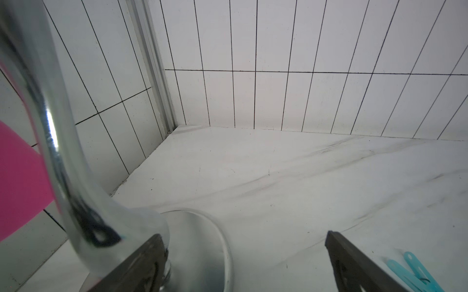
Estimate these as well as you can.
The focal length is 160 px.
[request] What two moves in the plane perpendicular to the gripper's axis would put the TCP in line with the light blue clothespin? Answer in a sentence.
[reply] Adjust 18.4 centimeters right and 10.4 centimeters down.
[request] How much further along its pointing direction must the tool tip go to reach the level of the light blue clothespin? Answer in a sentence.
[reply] The light blue clothespin is 2.7 centimeters ahead.
